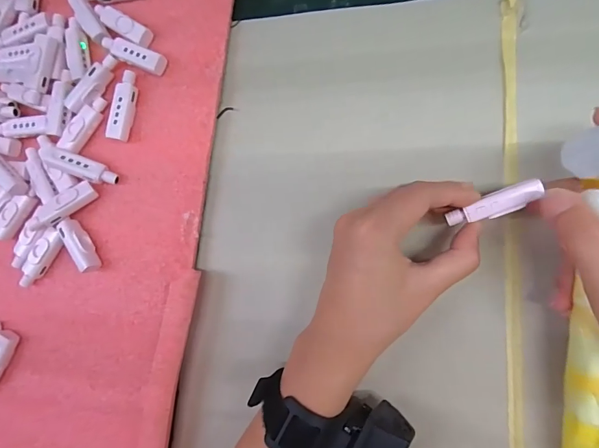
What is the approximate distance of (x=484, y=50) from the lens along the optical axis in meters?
0.28

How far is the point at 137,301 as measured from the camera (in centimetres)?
29.7

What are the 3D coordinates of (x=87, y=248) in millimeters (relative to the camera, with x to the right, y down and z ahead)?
(-169, 20, 301)

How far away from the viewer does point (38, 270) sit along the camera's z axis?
0.31 metres

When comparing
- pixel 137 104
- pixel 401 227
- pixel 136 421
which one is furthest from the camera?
pixel 137 104

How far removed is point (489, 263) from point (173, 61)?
29.3cm

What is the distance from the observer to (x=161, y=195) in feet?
1.00

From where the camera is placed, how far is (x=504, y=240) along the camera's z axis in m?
0.27

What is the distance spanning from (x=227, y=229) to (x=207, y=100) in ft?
0.34

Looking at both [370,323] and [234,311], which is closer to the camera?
[370,323]

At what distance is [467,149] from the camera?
280 millimetres

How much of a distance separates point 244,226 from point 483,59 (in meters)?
0.22

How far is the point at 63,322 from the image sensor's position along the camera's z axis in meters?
0.31

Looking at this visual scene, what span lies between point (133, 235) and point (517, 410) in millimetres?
309

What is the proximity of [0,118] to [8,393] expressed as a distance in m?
0.23

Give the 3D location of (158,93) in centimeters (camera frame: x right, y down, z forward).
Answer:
(-11.7, -10.8, 31.2)

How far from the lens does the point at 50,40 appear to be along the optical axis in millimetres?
313

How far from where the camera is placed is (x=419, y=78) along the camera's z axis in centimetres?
29.2

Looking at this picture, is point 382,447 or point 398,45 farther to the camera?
point 398,45

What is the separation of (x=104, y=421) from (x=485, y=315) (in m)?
0.30

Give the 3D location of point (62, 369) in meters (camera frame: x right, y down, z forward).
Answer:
(-0.194, 0.119, 0.308)

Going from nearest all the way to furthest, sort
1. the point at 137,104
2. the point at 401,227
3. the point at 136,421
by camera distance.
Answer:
1. the point at 401,227
2. the point at 136,421
3. the point at 137,104

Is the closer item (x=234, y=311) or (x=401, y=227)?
(x=401, y=227)
